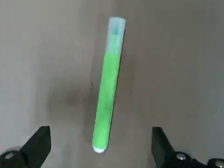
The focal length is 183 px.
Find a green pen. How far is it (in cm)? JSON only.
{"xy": [108, 85], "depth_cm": 16.9}
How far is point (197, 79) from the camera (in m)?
0.179
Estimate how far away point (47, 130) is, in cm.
13.6
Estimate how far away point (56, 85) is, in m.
0.175
